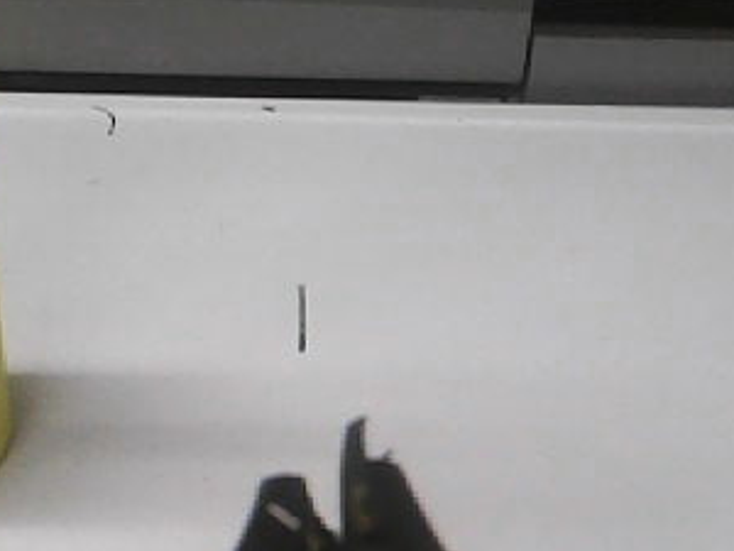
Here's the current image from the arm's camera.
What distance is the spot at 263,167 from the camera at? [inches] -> roughly 19.3 inches
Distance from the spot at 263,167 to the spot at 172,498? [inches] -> roughly 7.5 inches
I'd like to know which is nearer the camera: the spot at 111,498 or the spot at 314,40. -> the spot at 111,498
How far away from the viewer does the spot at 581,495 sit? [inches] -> roughly 13.5 inches
